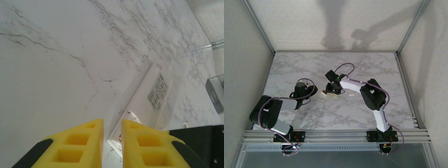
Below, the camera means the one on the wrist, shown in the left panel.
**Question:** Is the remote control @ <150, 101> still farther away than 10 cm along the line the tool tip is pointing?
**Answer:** No

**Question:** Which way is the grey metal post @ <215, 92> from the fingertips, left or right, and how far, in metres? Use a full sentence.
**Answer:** The left/right displacement of the grey metal post @ <215, 92> relative to the tool tip is 0.128 m right.

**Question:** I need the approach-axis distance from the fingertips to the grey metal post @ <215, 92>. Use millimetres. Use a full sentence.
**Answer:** The forward offset of the grey metal post @ <215, 92> from the gripper's fingertips along the tool axis is 77 mm.

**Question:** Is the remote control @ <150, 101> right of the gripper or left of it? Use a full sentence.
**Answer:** The lateral correction needed for the remote control @ <150, 101> is to the right.

